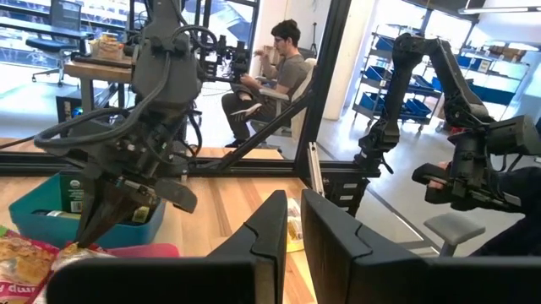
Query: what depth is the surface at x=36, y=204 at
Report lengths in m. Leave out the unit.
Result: 0.40
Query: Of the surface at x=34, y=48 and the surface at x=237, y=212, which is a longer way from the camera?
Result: surface at x=34, y=48
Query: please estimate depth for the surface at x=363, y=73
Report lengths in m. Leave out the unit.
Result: 4.50
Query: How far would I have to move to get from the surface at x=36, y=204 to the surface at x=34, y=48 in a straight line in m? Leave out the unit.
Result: 4.36
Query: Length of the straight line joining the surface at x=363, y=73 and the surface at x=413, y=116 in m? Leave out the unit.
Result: 1.20
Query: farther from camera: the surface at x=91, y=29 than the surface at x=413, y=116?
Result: no
